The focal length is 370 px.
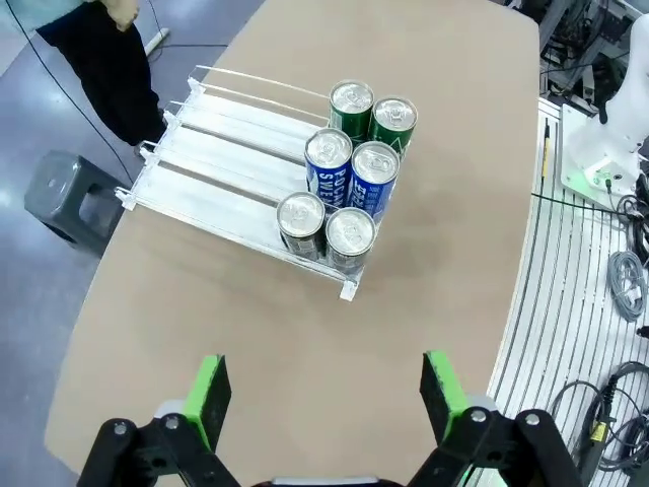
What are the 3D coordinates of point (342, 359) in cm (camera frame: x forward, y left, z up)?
(45.9, -2.0, -14.7)

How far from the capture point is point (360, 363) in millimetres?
458

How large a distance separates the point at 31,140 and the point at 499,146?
237.8 cm

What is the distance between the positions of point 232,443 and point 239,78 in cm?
57.9

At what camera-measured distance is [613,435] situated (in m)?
0.514

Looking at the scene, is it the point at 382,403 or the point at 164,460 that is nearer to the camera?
the point at 164,460

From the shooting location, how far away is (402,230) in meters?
0.507

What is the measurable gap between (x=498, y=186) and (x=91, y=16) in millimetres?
1054

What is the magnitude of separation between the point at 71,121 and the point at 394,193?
2.033m

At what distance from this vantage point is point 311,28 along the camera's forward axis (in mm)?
621

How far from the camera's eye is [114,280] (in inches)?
19.13

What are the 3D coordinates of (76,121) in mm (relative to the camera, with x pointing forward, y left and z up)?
(1648, 1421, 712)

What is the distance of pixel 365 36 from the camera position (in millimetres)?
616

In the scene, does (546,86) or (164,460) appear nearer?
(164,460)

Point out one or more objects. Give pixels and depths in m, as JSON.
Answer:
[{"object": "cans", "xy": [346, 171], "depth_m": 0.397}, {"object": "grey stool", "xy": [71, 198], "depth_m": 1.075}, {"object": "dispenser", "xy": [224, 152], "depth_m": 0.534}]

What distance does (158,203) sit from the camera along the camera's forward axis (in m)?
0.512

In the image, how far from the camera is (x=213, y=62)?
174.7cm

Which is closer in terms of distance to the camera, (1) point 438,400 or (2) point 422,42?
(1) point 438,400
